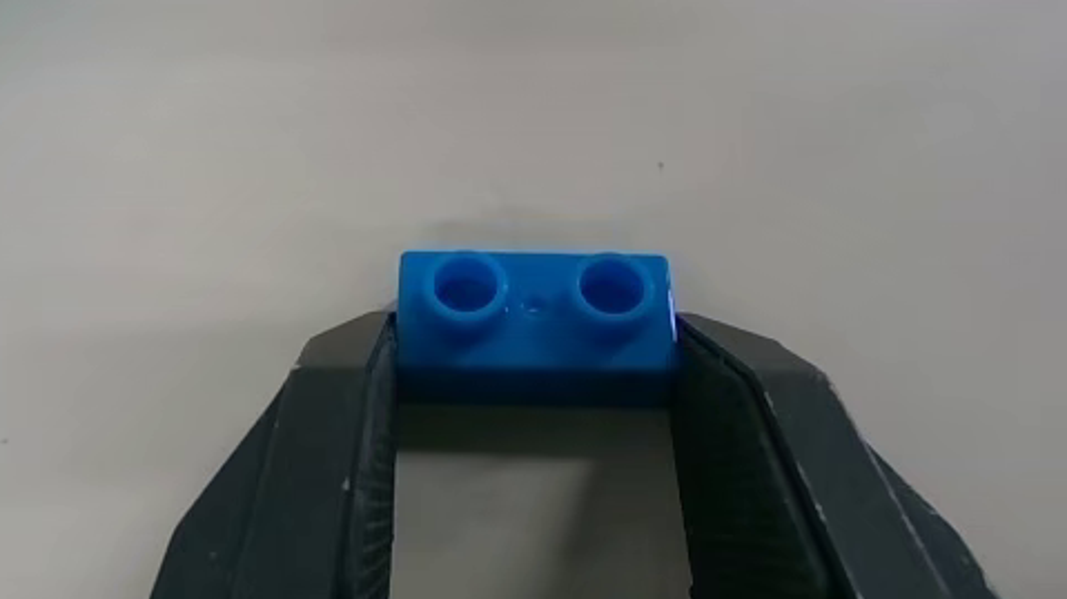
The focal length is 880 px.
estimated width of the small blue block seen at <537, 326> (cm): 1.7
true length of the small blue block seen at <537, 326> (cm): 3.2
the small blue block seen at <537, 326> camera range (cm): 9.8
